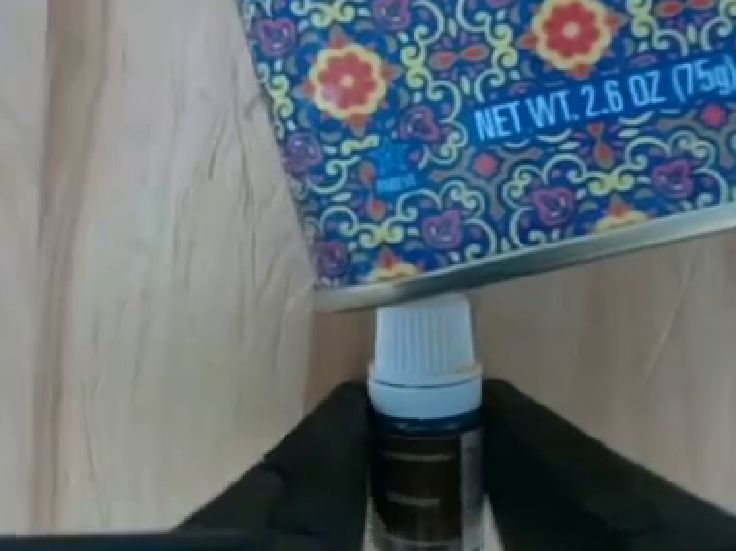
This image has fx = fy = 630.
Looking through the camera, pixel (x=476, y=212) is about 0.07 m away.
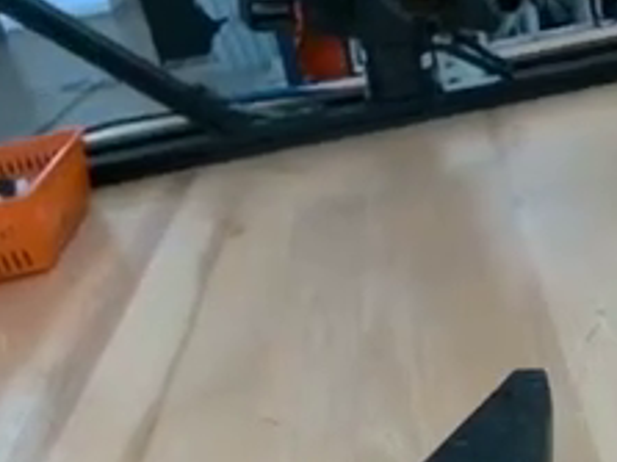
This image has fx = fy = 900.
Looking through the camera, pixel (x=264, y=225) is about 0.61 m away.
